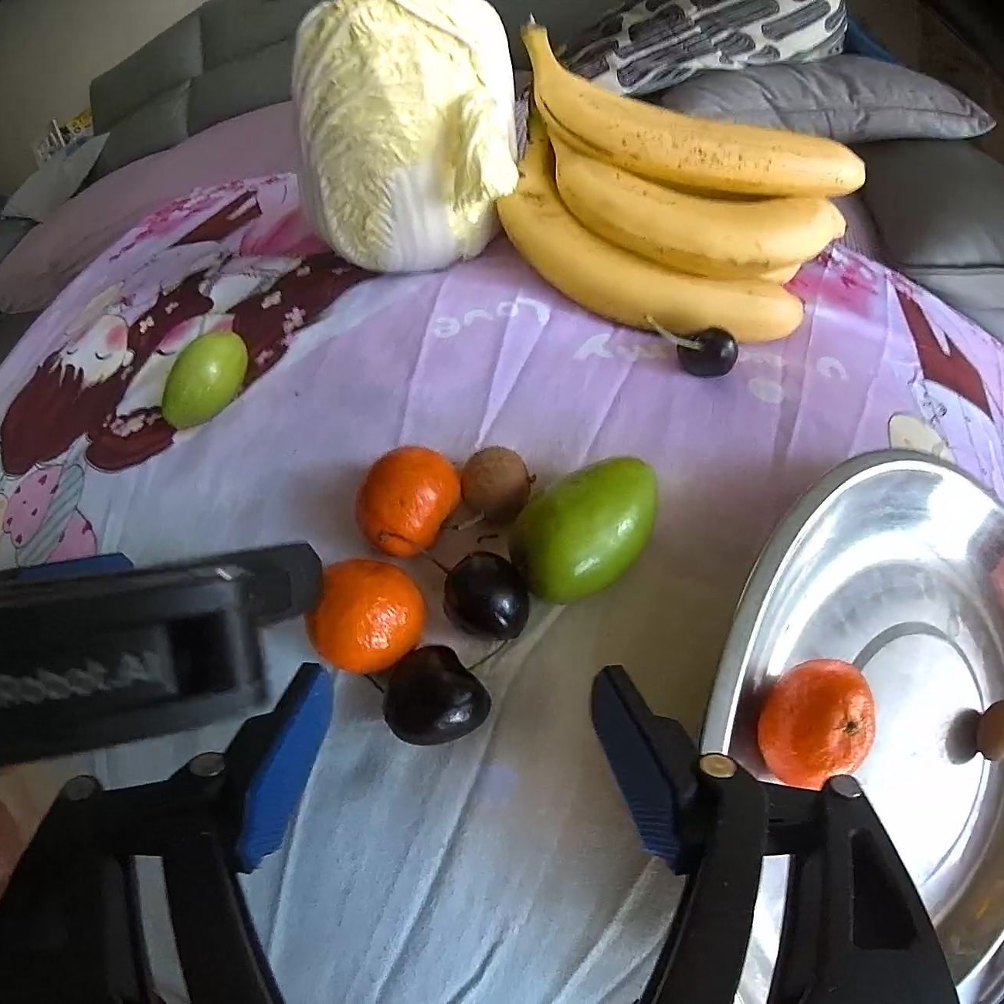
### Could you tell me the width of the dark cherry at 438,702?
0.027 metres

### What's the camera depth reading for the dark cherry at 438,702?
0.122 metres

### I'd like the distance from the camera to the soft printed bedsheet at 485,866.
0.115 metres

